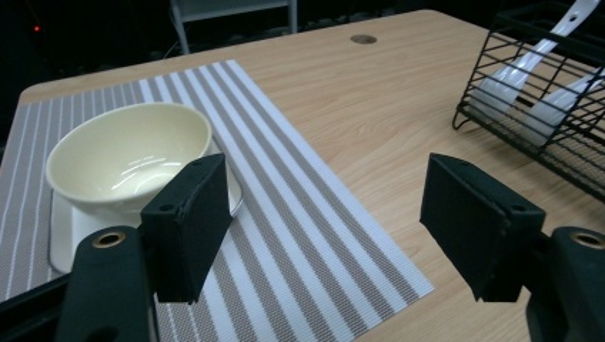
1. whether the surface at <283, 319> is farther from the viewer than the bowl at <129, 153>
no
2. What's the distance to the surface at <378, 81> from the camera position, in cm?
45.6 centimetres
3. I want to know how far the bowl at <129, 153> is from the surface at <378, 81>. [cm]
34.1 centimetres
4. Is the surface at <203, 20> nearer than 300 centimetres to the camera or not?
yes
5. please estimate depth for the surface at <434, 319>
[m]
0.210 metres
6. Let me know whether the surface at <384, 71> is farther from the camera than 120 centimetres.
no
